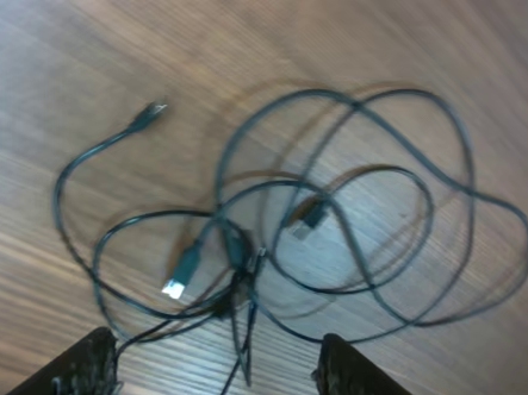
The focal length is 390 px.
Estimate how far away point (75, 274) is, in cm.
26.3
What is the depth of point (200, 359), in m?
0.324
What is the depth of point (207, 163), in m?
0.256
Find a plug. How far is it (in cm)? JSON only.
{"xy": [310, 213], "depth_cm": 29.0}
